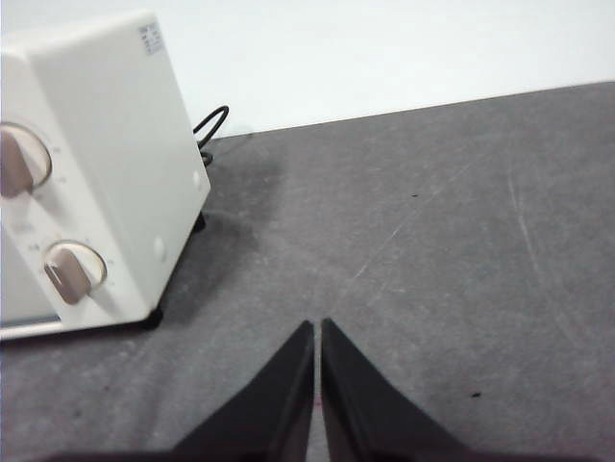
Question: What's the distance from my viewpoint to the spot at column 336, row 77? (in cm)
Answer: 66.2 cm

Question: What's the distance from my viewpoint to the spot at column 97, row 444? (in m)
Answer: 0.253 m

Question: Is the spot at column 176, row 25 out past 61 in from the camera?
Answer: nope

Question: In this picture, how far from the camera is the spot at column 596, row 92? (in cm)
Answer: 62.4 cm

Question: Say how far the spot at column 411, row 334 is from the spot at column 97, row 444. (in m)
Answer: 0.202 m

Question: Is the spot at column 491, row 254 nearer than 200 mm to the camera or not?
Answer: nope

